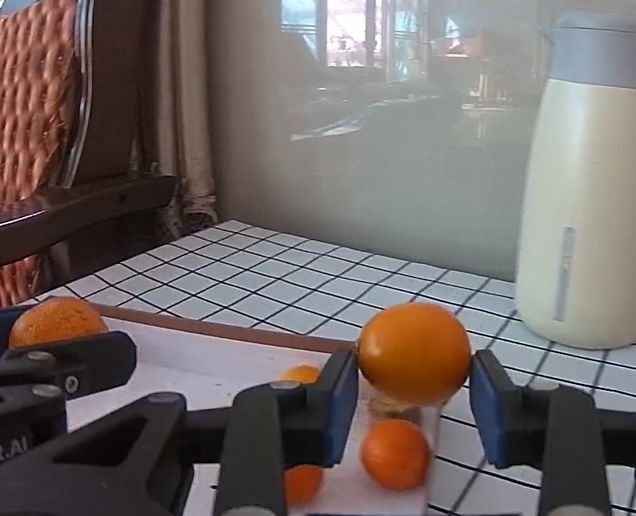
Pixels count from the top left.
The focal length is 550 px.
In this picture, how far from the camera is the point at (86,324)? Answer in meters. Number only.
0.180
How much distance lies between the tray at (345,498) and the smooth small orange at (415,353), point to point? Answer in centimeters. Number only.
19.5
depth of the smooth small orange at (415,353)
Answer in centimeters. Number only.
13.3
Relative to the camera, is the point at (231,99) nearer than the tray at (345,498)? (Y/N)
N
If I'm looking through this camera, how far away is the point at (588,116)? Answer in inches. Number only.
14.5
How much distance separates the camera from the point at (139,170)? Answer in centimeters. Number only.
78.9
